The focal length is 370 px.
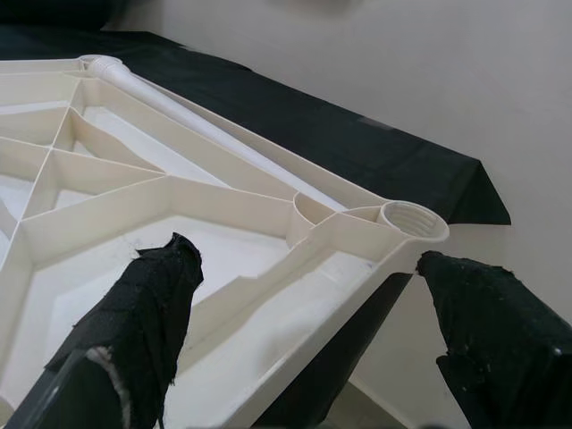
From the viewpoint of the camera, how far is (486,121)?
55.8 cm

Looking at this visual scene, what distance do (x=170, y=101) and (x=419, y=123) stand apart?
1.374 ft

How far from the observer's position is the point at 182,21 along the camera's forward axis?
33.31 inches

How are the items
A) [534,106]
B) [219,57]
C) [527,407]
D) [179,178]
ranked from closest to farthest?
[527,407] < [179,178] < [534,106] < [219,57]

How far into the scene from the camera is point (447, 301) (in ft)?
0.297

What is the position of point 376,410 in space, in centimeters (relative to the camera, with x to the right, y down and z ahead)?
(21.1, 47.5, 88.1)

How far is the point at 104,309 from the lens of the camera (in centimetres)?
6.6

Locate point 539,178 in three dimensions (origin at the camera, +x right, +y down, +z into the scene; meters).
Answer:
(0.371, -0.055, 0.538)

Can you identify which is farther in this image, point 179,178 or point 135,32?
point 135,32

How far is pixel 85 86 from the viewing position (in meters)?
0.425

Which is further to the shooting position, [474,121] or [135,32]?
[135,32]

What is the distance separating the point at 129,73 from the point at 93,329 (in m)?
0.455

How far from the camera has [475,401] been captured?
0.074 metres

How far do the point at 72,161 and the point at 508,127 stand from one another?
56.8 centimetres

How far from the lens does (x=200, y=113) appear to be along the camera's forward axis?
0.403m

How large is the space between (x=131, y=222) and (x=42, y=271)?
6.1 cm

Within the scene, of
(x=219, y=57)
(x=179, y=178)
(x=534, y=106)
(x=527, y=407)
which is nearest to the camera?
(x=527, y=407)

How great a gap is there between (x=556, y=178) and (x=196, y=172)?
512 millimetres

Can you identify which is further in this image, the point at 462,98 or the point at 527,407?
the point at 462,98

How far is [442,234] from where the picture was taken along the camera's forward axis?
276 millimetres

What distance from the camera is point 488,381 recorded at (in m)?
0.073

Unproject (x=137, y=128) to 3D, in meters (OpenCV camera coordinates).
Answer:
(-0.168, -0.096, 0.399)
